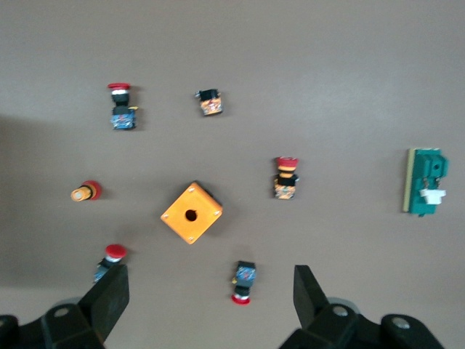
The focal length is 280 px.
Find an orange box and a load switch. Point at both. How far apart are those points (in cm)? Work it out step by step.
Orange box: at (190, 212), depth ≈ 48.6 cm
Load switch: at (428, 182), depth ≈ 49.5 cm
Offset across the image ≈ 42.2 cm
Depth offset = 49.5 - 48.6 = 0.9 cm
Distance = √(offset across the image² + depth offset²) = √(42.2² + 0.9²) = 42.2 cm
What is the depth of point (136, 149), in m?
0.522
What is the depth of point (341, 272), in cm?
56.2
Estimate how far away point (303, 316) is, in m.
0.132
